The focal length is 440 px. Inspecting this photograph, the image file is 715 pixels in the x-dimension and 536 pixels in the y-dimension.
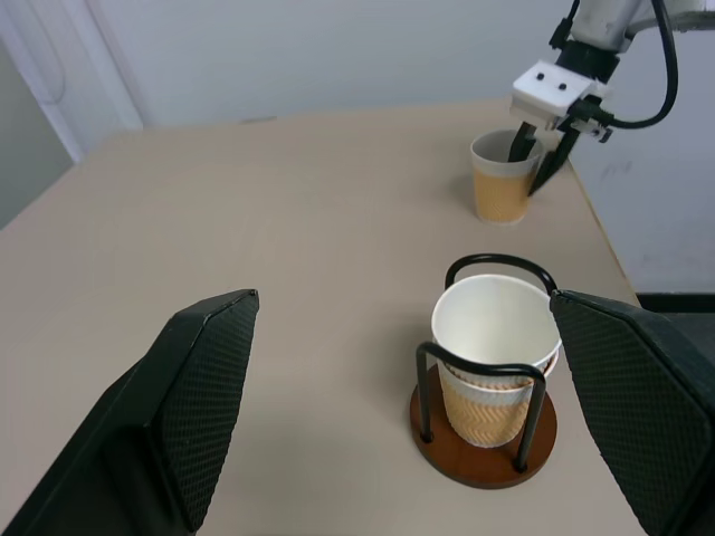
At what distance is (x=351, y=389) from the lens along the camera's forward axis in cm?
36.0

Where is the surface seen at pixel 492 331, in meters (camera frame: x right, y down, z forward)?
(0.088, 0.040, 0.292)

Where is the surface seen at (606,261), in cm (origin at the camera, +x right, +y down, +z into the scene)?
(24.1, -0.9, 42.7)

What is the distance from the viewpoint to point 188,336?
0.070 metres

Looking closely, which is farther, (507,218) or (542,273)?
(507,218)

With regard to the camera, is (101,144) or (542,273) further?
(101,144)

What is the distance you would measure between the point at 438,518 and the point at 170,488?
27.3 centimetres

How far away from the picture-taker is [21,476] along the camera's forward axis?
350 mm

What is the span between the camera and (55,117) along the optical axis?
97.8 cm

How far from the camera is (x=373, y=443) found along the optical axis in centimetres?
32.8

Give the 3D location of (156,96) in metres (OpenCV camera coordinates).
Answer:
(-0.417, -0.361, 0.901)

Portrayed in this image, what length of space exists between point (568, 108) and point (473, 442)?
0.864ft

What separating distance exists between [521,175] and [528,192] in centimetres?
3.1

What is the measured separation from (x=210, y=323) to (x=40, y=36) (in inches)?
42.96

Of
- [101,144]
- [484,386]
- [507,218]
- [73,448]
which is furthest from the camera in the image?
[101,144]

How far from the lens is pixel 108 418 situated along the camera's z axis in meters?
0.058

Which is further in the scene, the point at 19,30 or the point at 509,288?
the point at 19,30

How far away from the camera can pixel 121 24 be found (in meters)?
0.816

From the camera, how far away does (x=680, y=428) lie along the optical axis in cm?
6.1

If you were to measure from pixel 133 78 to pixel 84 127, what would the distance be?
20.3cm

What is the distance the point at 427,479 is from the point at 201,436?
27.5 centimetres

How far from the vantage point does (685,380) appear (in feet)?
0.201

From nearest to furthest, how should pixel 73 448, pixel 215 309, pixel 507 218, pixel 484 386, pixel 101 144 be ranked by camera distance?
pixel 73 448
pixel 215 309
pixel 484 386
pixel 507 218
pixel 101 144
